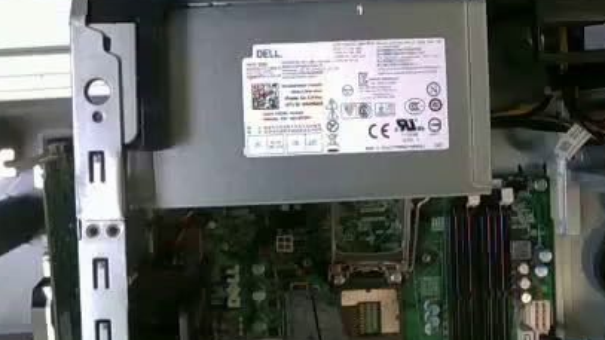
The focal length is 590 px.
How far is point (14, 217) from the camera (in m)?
0.355
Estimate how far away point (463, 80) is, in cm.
22.5
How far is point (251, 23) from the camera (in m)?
0.223
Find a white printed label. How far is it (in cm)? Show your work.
Pixel: (345, 95)
Edge pixels: (243, 101), (445, 93)
Apparent size = √((445 − 243)² + (101 − 93)²) = 202 px
Real size ≈ 7.7 cm
Distance = focal length × real size / apparent size = 590 × 7.7 / 202 = 22.5 cm
